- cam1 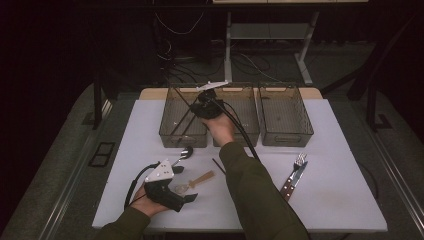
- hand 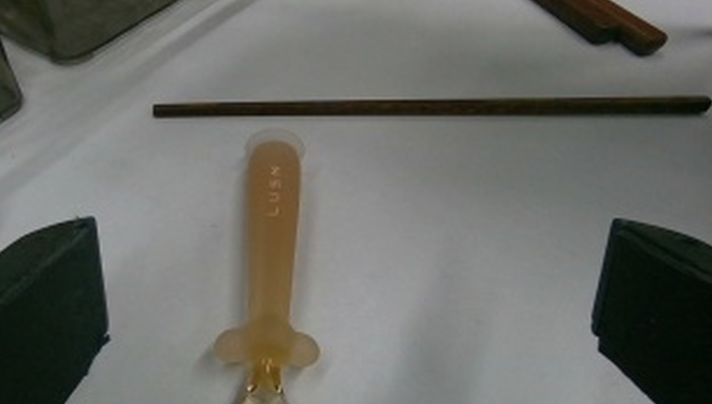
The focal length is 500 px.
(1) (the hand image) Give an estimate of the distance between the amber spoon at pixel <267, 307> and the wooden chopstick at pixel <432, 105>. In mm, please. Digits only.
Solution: 126
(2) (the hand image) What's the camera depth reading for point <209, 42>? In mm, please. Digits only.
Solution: 231
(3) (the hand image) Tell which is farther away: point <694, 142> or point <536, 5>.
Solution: point <536, 5>
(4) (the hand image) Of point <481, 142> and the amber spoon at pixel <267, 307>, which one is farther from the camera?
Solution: point <481, 142>
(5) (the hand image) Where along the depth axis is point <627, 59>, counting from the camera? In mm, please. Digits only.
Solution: 277
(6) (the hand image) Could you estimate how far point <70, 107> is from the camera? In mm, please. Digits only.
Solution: 188
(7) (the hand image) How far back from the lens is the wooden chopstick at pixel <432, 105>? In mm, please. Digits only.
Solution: 222
